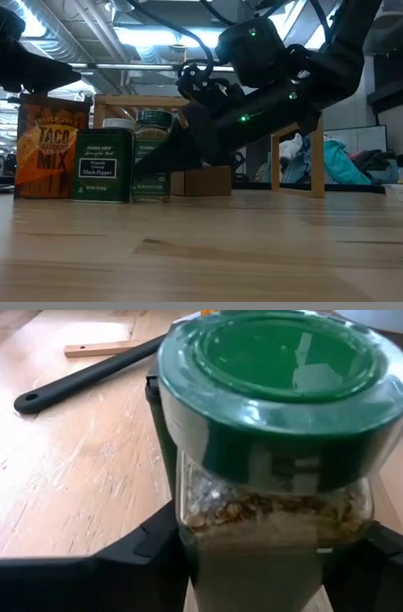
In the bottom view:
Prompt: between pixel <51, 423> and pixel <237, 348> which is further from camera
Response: Pixel <51, 423>

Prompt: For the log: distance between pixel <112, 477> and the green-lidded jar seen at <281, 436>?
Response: 13.9 centimetres

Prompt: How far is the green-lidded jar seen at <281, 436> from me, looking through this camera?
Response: 4.7 centimetres

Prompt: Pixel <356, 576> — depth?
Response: 6.7 centimetres

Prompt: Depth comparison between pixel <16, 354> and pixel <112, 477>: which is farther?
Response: Pixel <16, 354>

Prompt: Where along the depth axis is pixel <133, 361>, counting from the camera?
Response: 24.8 centimetres

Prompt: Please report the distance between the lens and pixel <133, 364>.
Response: 25.8 centimetres

